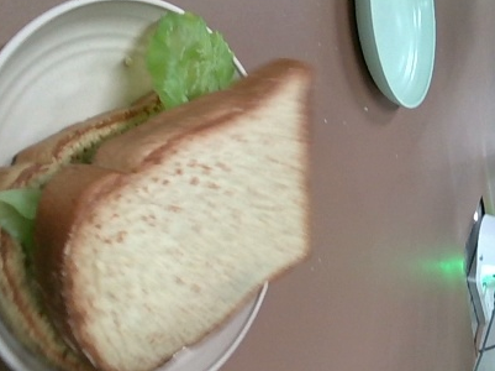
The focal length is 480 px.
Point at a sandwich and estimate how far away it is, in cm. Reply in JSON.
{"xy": [162, 207], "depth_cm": 19.1}
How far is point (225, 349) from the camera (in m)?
0.291
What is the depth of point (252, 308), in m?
0.309
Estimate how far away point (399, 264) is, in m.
0.587
